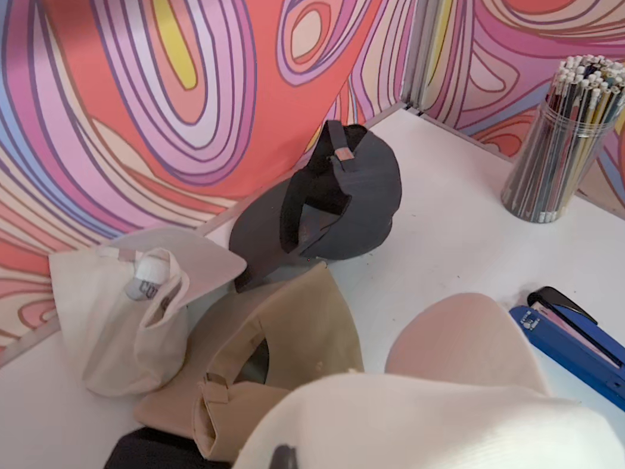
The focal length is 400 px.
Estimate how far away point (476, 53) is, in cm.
69.0
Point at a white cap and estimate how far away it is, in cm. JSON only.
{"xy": [122, 318], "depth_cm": 47.2}
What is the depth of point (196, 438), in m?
0.29
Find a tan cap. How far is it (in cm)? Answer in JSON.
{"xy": [276, 339], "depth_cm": 40.2}
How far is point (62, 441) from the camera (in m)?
0.40
